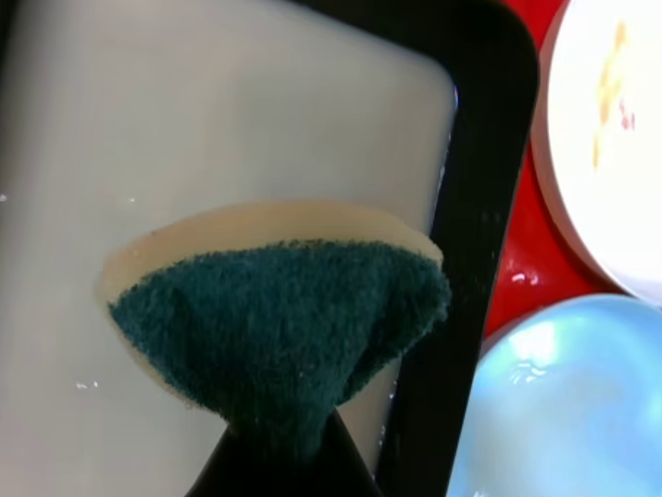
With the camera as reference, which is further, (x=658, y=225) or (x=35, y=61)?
(x=658, y=225)

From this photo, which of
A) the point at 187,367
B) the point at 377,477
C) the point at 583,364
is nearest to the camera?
the point at 187,367

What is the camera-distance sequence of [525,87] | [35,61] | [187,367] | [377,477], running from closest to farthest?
1. [187,367]
2. [35,61]
3. [525,87]
4. [377,477]

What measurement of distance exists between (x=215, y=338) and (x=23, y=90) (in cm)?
13.7

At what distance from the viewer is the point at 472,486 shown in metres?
0.221

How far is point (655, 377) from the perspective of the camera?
0.255 m

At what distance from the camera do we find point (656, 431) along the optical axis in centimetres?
26.4

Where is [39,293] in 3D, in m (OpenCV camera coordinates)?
(-0.102, 0.016, 0.155)

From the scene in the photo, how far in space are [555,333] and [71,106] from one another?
228 millimetres

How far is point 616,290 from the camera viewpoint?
9.73 inches

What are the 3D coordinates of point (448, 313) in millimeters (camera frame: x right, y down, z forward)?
(44, 25, 184)

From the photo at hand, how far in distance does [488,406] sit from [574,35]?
0.564 feet

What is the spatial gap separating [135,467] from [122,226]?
9.1cm

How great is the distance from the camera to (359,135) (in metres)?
0.196

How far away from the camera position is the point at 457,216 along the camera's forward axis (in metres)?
0.194

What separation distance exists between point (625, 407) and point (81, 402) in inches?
10.25

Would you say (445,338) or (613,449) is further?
(613,449)

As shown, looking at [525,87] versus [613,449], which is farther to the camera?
[613,449]

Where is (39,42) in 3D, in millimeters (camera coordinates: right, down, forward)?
(-99, -70, 152)

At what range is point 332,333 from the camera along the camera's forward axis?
0.071 metres

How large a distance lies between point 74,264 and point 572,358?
226 mm

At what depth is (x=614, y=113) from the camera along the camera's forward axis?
0.240 metres

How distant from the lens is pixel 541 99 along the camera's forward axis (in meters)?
0.215
